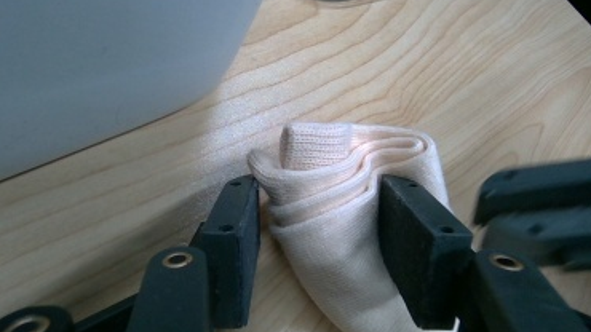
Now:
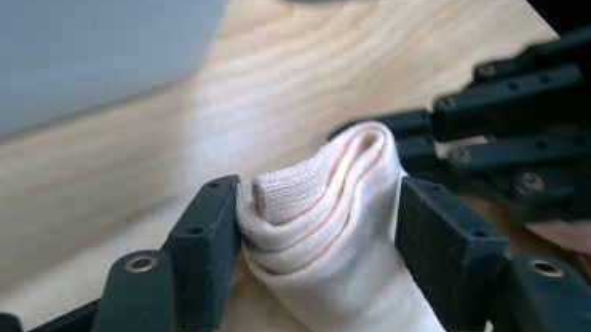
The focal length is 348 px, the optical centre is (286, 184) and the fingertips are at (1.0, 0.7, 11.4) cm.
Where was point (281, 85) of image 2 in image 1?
[310, 96]
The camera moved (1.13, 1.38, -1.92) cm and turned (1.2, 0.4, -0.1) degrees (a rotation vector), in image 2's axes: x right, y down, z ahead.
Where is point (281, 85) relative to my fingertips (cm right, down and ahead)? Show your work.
In image 1: (310, 96)
Lens distortion: small
Corrected for the turn = (310, 96) rotated by (-1.2, -0.4, 0.1) degrees = (308, 104)
Shift in x = 308 − 281 = 27 px
Pixels from centre = 308 − 286 = 22 px
Depth = (focal length × move right − pixels from centre × move ahead) ÷ shift = (348 × 1.13 − 22 × (-1.92)) ÷ 27 = (393.24 − (-42.24)) ÷ 27 = 435.48 ÷ 27 = 16.1 cm
Right of the camera = (x − centre x) × depth ÷ focal length = (281 − 286) × 16.1 ÷ 348 = -0.2 cm
Down from the camera = (y − centre y) × depth ÷ focal length = (85 − 184) × 16.1 ÷ 348 = -4.6 cm
Offset = (right, down, depth) − fingertips = (-0.2, -4.6, 16.1) − (1.0, 0.7, 11.4) = (-1.2, -5.3, 4.7) cm
Would the fingertips close on that exact spot? no
